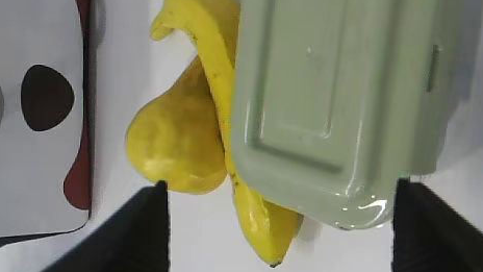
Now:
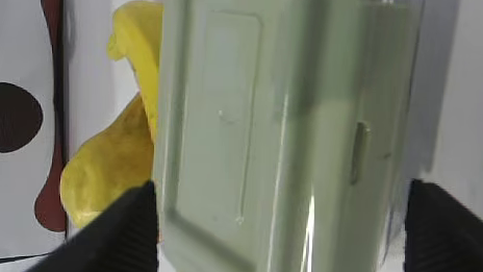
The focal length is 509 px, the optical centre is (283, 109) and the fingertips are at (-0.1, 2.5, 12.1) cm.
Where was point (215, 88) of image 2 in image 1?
[304, 31]
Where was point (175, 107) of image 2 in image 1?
[260, 53]
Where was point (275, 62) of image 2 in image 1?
[364, 4]
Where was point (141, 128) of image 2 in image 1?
[199, 89]
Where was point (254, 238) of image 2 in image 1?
[341, 144]
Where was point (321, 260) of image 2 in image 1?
[403, 152]
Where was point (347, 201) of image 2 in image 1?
[423, 104]
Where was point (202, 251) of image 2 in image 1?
[287, 167]
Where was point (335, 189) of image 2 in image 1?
[417, 93]
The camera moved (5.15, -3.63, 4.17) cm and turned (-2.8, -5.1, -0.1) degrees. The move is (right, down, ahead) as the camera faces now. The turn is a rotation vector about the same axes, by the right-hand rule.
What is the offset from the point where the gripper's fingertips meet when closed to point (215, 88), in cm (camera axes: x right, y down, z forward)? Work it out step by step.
In image 1: (304, 31)
Lens distortion: small
Corrected for the turn = (304, 31) rotated by (2.8, 5.1, 0.1) degrees = (350, 5)
Disparity in x = 350 - 215 = 135 px
Pixels from centre = 350 - 283 = 67 px
Depth = (focal length × move right - pixels from centre × move ahead) / disparity = (509 × 5.15 - 67 × 4.17) / 135 = (2621.35 - 279.39) / 135 = 2341.96 / 135 = 17.3 cm
Right of the camera = (x - centre x) × depth / focal length = (215 - 283) × 17.3 / 509 = -2.3 cm
Down from the camera = (y - centre y) × depth / focal length = (88 - 109) × 17.3 / 509 = -0.7 cm
From the fingertips = (right, down, depth) - fingertips = (-2.3, -0.7, 17.3) - (-0.1, 2.5, 12.1) = (-2.2, -3.2, 5.2) cm
If I closed now, would that point be between the fingertips? no
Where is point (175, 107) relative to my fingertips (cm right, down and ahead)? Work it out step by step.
In image 1: (260, 53)
Lens distortion: small
Corrected for the turn = (260, 53) rotated by (2.8, 5.1, 0.1) degrees = (305, 28)
Disparity in x = 305 - 175 = 130 px
Pixels from centre = 305 - 283 = 22 px
Depth = (focal length × move right - pixels from centre × move ahead) / disparity = (509 × 5.15 - 22 × 4.17) / 130 = (2621.35 - 91.74) / 130 = 2529.61 / 130 = 19.5 cm
Right of the camera = (x - centre x) × depth / focal length = (175 - 283) × 19.5 / 509 = -4.1 cm
Down from the camera = (y - centre y) × depth / focal length = (107 - 109) × 19.5 / 509 = -0.1 cm
From the fingertips = (right, down, depth) - fingertips = (-4.1, -0.1, 19.5) - (-0.1, 2.5, 12.1) = (-4.0, -2.6, 7.4) cm
If I closed now, would that point be between the fingertips? no
